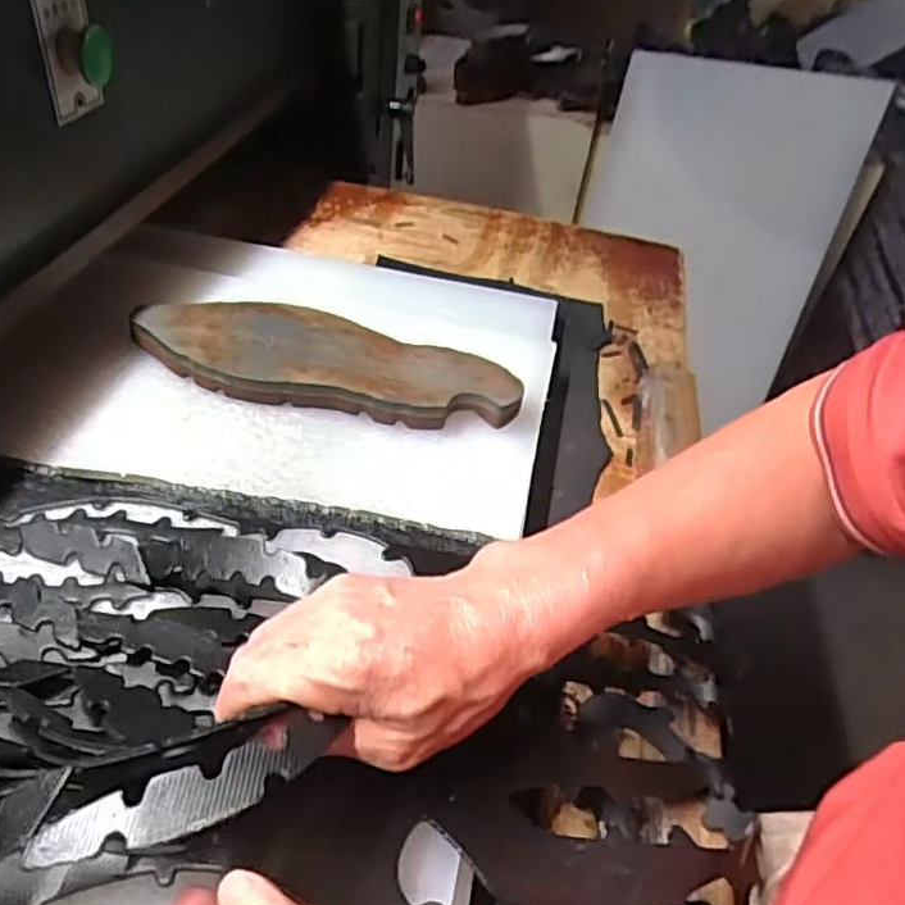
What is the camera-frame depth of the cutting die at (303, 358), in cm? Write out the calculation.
Opposite edges: (129, 330), (524, 396)
Actual size across the line of sight: about 30.0 cm
Size in pixels = sqrt((524 - 129)^2 + (396 - 330)^2) = 400 px
Focal length: about 760 px
Distance from the camera = focal length * actual size / size in pixels = 760 * 30.0 / 400 = 57.0 cm
